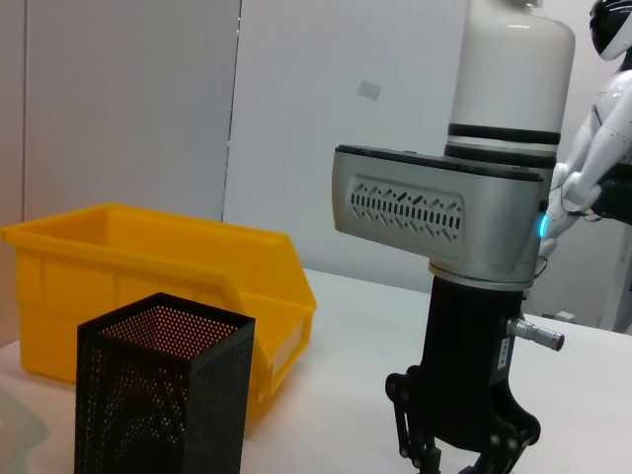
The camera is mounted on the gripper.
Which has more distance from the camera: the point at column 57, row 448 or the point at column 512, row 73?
the point at column 57, row 448
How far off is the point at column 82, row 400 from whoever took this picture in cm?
33.1 centimetres
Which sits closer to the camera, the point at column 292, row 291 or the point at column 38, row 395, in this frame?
the point at column 38, row 395
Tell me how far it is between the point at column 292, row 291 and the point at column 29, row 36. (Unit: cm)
30.7 centimetres
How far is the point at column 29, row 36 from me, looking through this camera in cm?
49.9 centimetres
